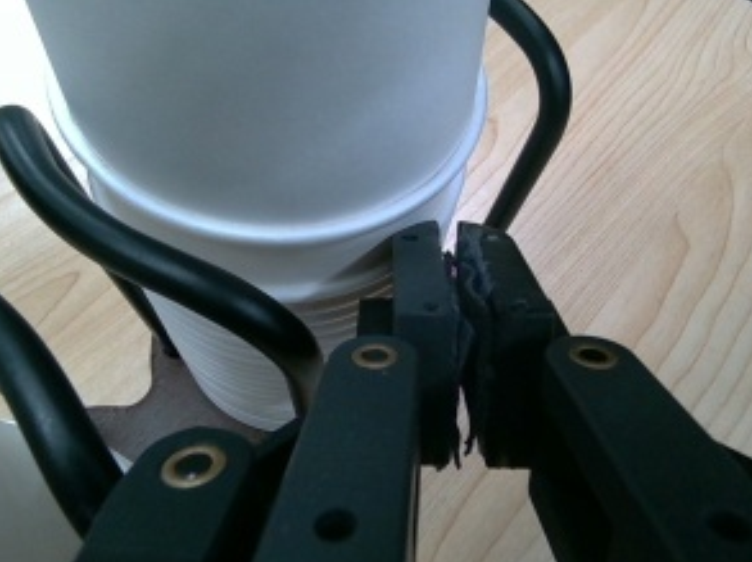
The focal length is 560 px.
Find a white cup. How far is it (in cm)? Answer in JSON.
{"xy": [270, 93], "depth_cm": 6.0}
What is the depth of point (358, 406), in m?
0.063
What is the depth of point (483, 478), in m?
0.188
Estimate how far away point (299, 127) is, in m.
0.064
